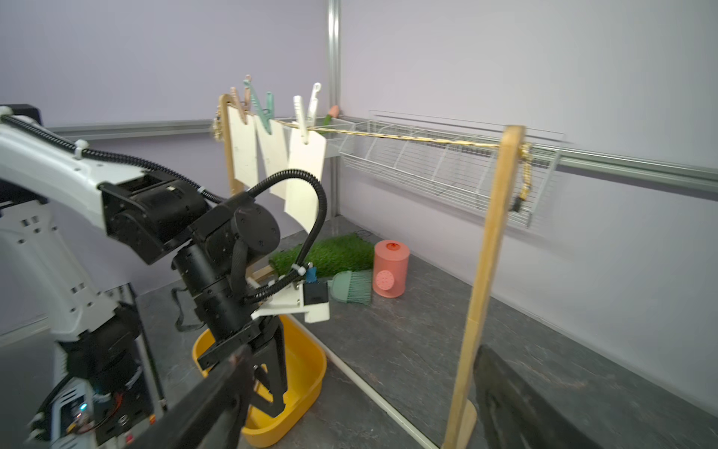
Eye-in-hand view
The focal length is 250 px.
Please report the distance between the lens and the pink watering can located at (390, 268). approx. 64.6 centimetres
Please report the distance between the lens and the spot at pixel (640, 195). approx. 46.4 centimetres
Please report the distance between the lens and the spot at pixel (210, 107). approx. 70.7 centimetres
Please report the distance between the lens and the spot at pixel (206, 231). approx. 26.4 centimetres
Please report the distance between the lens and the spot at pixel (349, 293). approx. 68.6 centimetres
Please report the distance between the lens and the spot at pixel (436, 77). approx. 67.4 centimetres
